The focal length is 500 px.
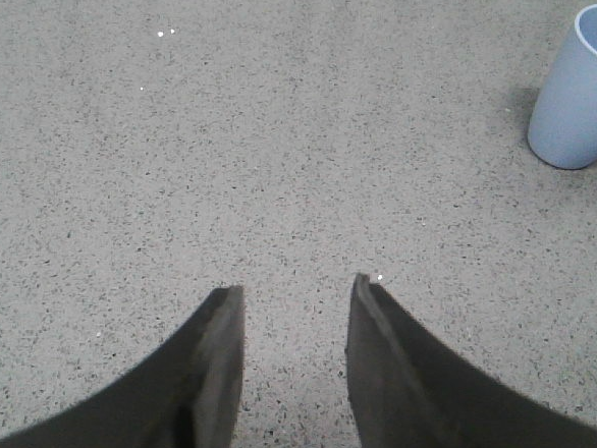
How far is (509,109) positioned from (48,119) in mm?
385

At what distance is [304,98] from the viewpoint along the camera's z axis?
42.8cm

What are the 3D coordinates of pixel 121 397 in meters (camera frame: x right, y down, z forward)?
(-0.025, 0.024, 0.072)

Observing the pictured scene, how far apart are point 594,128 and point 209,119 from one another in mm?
285

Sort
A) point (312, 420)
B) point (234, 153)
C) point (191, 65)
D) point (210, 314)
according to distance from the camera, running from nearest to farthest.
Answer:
point (210, 314) < point (312, 420) < point (234, 153) < point (191, 65)

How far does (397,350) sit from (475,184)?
0.326 meters

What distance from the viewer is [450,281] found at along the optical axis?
0.337 metres

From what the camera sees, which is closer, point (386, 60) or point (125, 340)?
point (125, 340)

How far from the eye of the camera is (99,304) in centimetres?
31.2

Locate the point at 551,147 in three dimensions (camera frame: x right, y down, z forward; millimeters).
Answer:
(193, -59, 383)

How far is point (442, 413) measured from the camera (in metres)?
0.067

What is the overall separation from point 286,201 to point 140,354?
0.469ft

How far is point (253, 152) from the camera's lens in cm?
39.0

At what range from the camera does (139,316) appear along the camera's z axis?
0.310 meters

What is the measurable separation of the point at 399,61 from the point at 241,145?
0.593 feet

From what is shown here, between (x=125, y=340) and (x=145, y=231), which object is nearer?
(x=125, y=340)

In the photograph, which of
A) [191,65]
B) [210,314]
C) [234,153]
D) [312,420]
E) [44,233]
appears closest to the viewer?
[210,314]

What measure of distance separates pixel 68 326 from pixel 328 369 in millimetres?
157

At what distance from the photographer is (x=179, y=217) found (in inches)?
13.84

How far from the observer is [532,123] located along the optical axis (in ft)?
1.306

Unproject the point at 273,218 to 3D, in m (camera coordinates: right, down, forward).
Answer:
(-0.018, -0.004, 0.356)

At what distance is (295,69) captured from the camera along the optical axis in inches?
17.64

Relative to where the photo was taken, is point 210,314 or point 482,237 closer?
point 210,314
